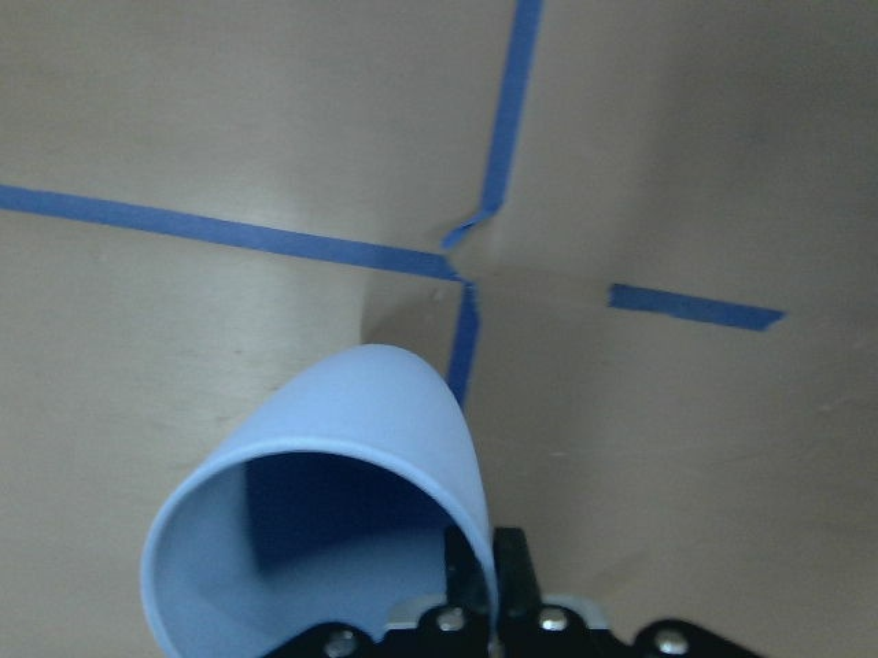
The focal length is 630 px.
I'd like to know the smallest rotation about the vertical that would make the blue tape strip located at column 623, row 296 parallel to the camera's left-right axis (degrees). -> 9 degrees
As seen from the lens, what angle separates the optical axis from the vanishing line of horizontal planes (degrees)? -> 76 degrees
